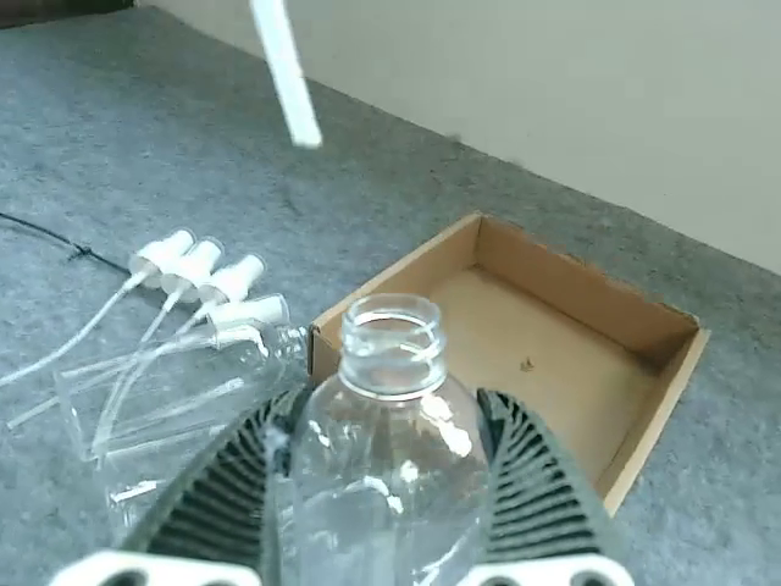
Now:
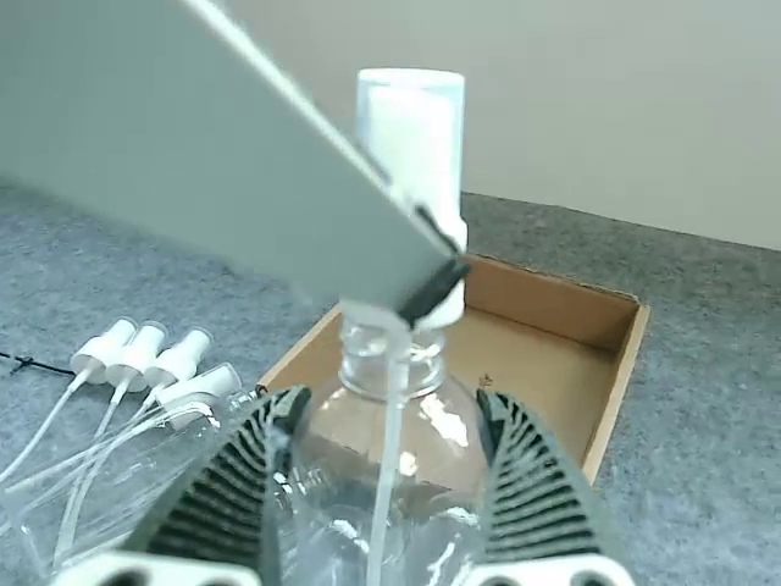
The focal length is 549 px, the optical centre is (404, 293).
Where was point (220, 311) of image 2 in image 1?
[276, 242]
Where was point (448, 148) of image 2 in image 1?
moved
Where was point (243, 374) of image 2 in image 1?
[292, 308]
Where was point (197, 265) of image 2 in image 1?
[259, 192]
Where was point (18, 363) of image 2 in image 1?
[77, 250]
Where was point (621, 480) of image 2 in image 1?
[645, 491]
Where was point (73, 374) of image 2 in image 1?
[129, 273]
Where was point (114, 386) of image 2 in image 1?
[166, 293]
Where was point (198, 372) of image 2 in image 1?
[249, 297]
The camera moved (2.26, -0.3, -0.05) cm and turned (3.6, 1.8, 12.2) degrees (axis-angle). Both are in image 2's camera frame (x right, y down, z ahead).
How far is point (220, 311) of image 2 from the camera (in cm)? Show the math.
Match in image 1: (276, 242)
Lens distortion: small
Corrected for the turn = (276, 242) rotated by (-3.6, -1.8, -12.2) degrees = (254, 306)
Parallax in x = 254 - 220 = 34 px
Pixels from centre = 254 - 404 = -150 px
Depth = (focal length * move right - pixels from centre * move ahead) / parallax = (549 * 2.26 - (-150) * (-0.05)) / 34 = (1240.74 - 7.5) / 34 = 1233.24 / 34 = 36.3 cm
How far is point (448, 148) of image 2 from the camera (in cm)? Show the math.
Match in image 1: it moved, so can't triangulate
Depth by eye: about 8.4 cm
